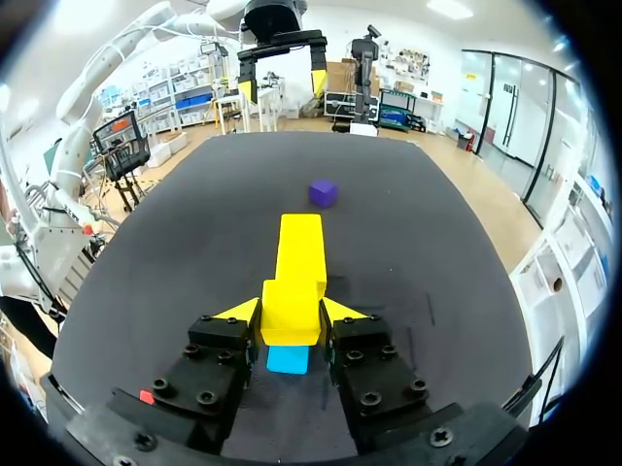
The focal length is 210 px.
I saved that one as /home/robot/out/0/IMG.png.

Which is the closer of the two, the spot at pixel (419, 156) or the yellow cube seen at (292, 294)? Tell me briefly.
That would be the yellow cube seen at (292, 294).

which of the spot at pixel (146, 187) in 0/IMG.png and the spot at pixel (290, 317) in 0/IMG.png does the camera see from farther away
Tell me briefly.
The spot at pixel (146, 187) in 0/IMG.png is more distant.

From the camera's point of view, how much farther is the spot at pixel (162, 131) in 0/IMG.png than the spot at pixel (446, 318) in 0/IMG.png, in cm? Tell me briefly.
My estimate is 362.7 cm.

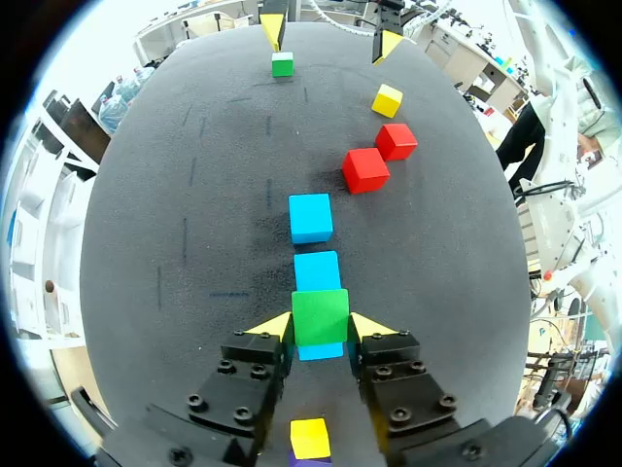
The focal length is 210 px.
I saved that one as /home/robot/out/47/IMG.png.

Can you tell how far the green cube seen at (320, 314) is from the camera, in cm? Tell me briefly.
Roughly 10.3 cm.

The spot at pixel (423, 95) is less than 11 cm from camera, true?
Nope

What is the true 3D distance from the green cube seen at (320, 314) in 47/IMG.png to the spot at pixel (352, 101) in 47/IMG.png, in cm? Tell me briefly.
roughly 25.7 cm

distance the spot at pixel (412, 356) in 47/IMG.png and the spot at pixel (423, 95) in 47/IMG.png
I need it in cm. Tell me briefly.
About 37.6 cm, straight-line.

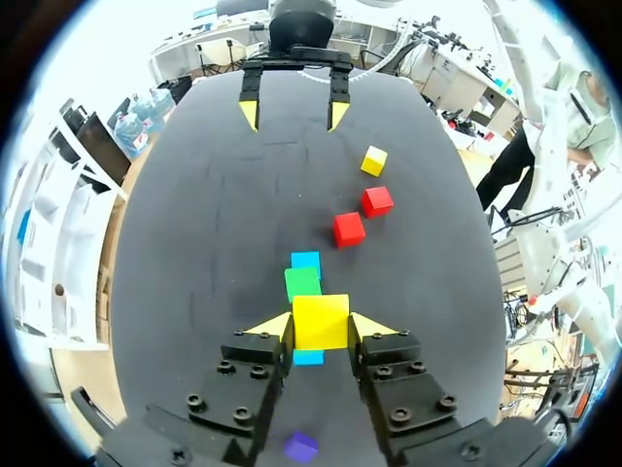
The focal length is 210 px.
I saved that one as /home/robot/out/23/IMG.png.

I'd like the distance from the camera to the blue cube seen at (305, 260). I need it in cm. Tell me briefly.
The blue cube seen at (305, 260) sits about 22.0 cm away.

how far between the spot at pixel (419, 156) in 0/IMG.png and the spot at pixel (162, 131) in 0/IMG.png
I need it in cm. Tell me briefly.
Best guess: 533.5 cm.

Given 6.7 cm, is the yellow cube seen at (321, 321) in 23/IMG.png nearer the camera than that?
Nope

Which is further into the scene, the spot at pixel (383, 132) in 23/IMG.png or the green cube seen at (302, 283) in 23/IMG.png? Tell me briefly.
The spot at pixel (383, 132) in 23/IMG.png is deeper.

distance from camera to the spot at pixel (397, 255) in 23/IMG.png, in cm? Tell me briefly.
26.4 cm from the camera.

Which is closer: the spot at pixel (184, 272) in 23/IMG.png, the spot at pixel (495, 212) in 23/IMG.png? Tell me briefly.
I'd say the spot at pixel (184, 272) in 23/IMG.png.

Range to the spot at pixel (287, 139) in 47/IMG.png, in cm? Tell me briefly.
Close to 19.9 cm.

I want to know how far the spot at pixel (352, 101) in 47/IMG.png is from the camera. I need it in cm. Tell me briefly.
I'd say 22.6 cm.

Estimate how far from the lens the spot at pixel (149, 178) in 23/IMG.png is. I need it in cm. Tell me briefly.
It's 27.7 cm away.

